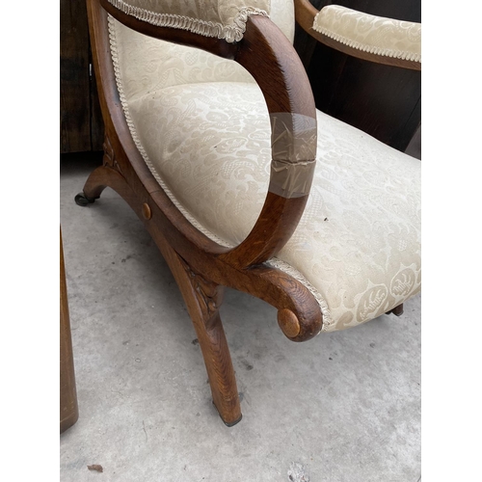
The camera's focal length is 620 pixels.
camera range to the dark wooden furniture leg at (66, 360): 945 millimetres
the upholstered seat cushion depth value: 942 millimetres
depth reading for the curved chair leg at (209, 334): 1104 millimetres
point (324, 411) depth (from camera): 1196 millimetres
lens-to-point (282, 261) distance: 895 millimetres
depth to point (102, 345): 1198 millimetres
